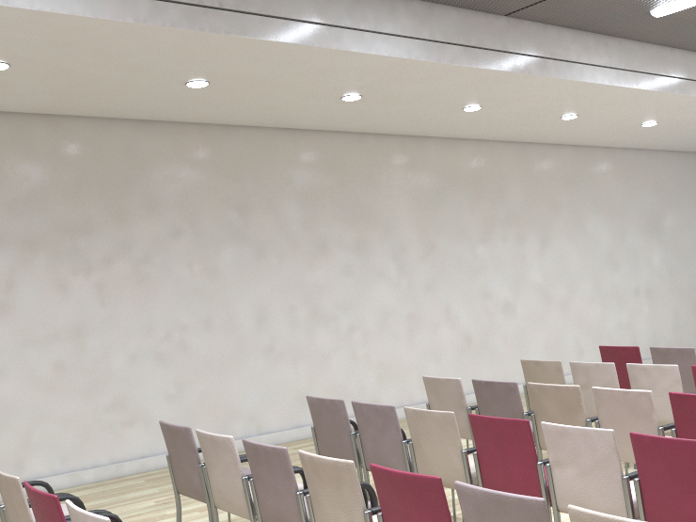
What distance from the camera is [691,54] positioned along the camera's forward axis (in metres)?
9.62

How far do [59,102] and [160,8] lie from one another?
2223mm

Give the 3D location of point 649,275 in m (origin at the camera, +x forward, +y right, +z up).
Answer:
(13.79, 4.86, -0.24)

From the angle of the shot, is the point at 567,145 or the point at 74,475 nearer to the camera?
the point at 74,475

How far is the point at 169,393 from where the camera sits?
836 cm

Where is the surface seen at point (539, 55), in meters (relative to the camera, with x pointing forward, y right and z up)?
(7.95, 1.77, 1.91)

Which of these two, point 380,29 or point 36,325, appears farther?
point 36,325

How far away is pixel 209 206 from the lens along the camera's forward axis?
28.8ft

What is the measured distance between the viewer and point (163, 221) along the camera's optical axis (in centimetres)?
845

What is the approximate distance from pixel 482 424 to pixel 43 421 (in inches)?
177

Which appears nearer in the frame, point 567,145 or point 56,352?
point 56,352

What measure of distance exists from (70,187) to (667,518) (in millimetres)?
5972

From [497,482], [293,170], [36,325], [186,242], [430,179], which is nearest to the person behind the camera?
[497,482]

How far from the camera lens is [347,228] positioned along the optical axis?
9945mm

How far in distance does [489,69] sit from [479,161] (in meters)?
3.98

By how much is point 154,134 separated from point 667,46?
557 centimetres

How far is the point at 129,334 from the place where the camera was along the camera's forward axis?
8124 millimetres

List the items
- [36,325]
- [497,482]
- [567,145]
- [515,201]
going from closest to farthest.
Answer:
[497,482]
[36,325]
[515,201]
[567,145]

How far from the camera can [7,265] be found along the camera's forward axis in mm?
7437

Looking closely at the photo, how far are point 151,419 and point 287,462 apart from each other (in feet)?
14.0

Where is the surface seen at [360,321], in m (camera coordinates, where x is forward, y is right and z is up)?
(9.97, 0.15, -0.72)

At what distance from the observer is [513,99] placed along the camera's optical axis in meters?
8.91

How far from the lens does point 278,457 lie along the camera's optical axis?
4.36 meters
